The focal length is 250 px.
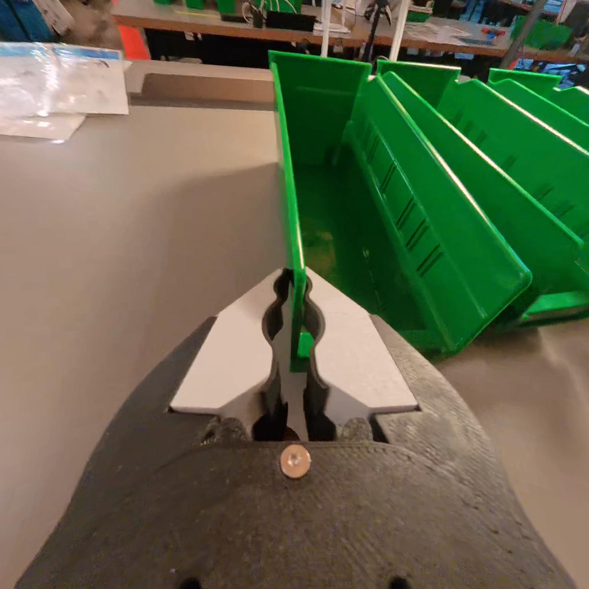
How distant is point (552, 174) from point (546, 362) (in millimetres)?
158

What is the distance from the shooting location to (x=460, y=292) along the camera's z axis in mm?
138

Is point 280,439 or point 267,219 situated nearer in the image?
point 280,439

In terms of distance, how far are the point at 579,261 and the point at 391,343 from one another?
0.23 metres

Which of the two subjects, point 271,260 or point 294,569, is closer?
point 294,569

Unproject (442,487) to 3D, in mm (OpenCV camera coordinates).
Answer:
(28, 36, 47)

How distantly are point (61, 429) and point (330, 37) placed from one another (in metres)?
1.82

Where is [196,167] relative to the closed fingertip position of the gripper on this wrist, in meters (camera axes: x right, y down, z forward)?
(-0.118, -0.136, 0.143)

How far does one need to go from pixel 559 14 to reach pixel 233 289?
324.6cm

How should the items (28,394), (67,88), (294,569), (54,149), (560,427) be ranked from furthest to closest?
(67,88) → (54,149) → (560,427) → (28,394) → (294,569)

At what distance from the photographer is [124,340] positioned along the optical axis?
17.4 cm

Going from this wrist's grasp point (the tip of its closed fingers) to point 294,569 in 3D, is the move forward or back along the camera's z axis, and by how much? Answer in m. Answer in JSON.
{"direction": "back", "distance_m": 0.114}

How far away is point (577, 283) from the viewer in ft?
0.64

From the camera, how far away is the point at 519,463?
0.16 m

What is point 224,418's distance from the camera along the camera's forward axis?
6.2cm

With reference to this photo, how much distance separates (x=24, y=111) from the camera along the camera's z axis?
12.26 inches

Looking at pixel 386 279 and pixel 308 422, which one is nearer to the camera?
pixel 308 422

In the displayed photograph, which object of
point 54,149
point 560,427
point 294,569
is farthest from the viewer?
point 54,149

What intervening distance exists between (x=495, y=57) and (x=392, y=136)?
238.6 cm

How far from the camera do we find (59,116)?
12.53 inches

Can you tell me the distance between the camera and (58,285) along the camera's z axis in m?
0.19

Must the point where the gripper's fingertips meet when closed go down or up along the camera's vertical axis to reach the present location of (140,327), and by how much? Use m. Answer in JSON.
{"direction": "down", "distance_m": 0.040}

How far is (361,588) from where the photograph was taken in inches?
1.44

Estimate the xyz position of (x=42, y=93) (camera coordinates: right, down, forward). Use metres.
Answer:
(-0.344, -0.274, 0.337)

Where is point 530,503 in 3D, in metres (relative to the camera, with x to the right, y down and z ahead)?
(0.141, 0.125, 0.148)

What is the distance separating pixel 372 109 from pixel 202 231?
0.664 feet

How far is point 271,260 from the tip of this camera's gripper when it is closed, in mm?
81
